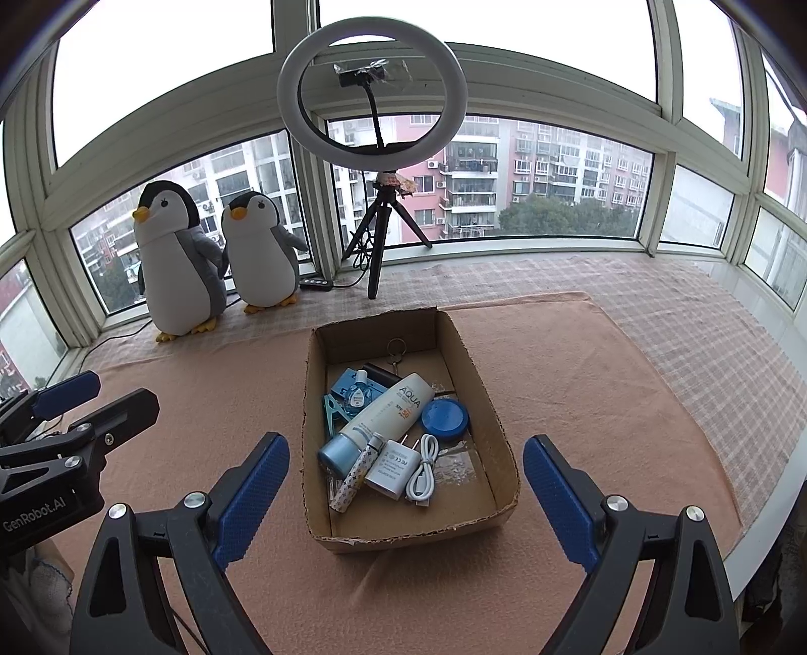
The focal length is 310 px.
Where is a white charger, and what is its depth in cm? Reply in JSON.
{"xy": [392, 467], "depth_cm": 26.5}
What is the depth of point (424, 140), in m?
0.361
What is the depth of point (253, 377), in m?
0.401
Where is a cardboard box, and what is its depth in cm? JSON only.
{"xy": [488, 404], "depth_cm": 27.4}
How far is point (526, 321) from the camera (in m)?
0.456
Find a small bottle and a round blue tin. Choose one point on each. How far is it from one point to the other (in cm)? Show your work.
Small bottle: pixel (356, 393), depth ≈ 33.3 cm
Round blue tin: pixel (444, 418), depth ≈ 31.7 cm
Offset across the image ≈ 9.7 cm
Depth offset = 33.3 - 31.7 = 1.6 cm
Total distance = √(offset across the image² + depth offset²) = √(9.7² + 1.6²) = 9.8 cm
